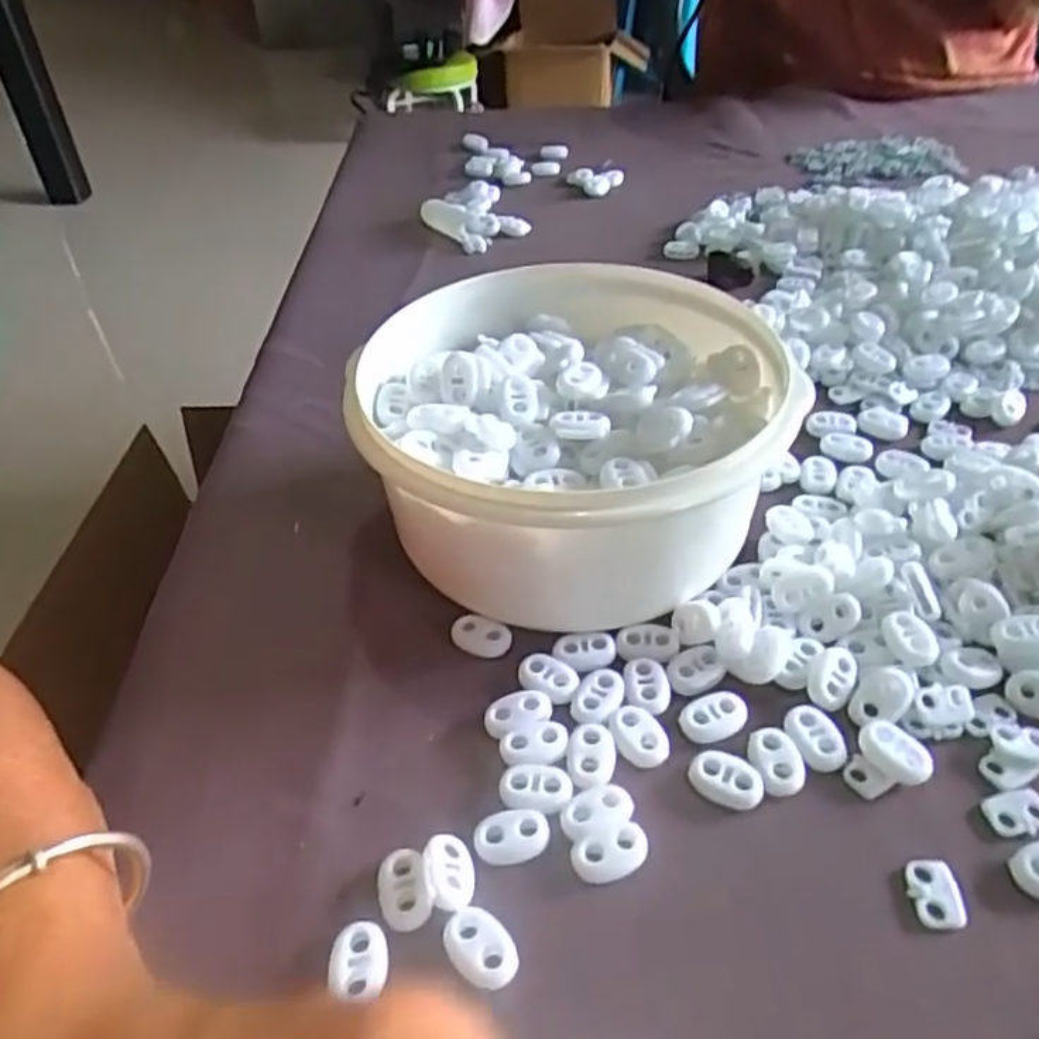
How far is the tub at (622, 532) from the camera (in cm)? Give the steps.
Edge pixels: (342, 400), (815, 400)
Actual span ≈ 18.6 cm
Span in pixels = 815 − 342 = 473 px
Focal length ≈ 830 px
Depth = focal length × actual span ÷ span in pixels = 830 × 18.6 ÷ 473 = 32.6 cm
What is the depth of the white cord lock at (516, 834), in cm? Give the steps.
Edge pixels: (473, 837), (549, 837)
Actual span ≈ 2.3 cm
Span in pixels = 549 − 473 = 76 px
Depth = focal length × actual span ÷ span in pixels = 830 × 2.3 ÷ 76 = 25.1 cm
